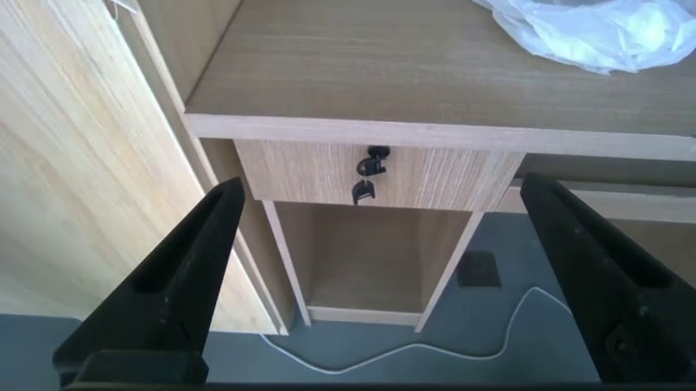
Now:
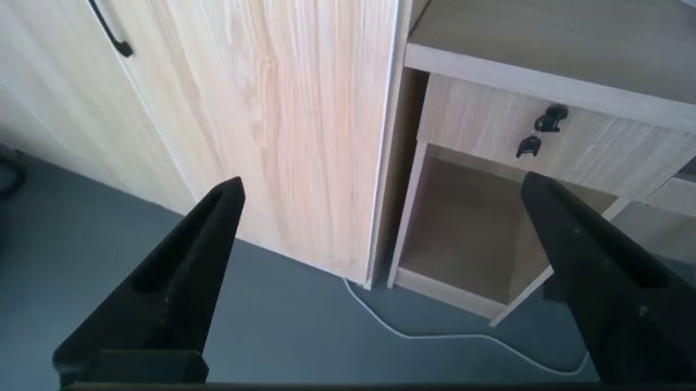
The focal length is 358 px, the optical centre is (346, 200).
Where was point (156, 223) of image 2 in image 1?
[23, 329]
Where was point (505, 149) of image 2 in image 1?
[346, 193]
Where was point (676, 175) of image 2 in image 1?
[511, 184]
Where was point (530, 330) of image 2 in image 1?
[454, 325]
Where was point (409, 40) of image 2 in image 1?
[187, 111]
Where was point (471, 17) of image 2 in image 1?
[263, 64]
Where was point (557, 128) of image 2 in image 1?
[382, 168]
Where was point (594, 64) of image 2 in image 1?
[396, 98]
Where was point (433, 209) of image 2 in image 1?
[332, 232]
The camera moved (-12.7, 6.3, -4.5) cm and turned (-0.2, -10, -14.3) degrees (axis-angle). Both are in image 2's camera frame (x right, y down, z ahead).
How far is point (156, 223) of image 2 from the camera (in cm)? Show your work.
Match in image 1: (23, 329)
Lens distortion: small
Corrected for the turn = (23, 329) rotated by (0.2, 10, 14.3) degrees = (104, 245)
Shift in x = 104 - 156 = -52 px
Pixels from centre = 104 - 346 = -242 px
Depth = (focal length * move right - pixels from centre * move ahead) / shift = (358 * (-12.7) - (-242) * (-4.5)) / (-52) = (-4546.6 - 1089) / (-52) = -5635.6 / (-52) = 108.4 cm
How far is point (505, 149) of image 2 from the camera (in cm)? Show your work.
Match in image 1: (346, 193)
Lens distortion: small
Corrected for the turn = (346, 193) rotated by (0.2, 10, 14.3) degrees = (410, 200)
Shift in x = 410 - 505 = -95 px
Pixels from centre = 410 - 346 = 64 px
Depth = (focal length * move right - pixels from centre * move ahead) / shift = (358 * (-12.7) - 64 * (-4.5)) / (-95) = (-4546.6 - (-288)) / (-95) = -4258.6 / (-95) = 44.8 cm
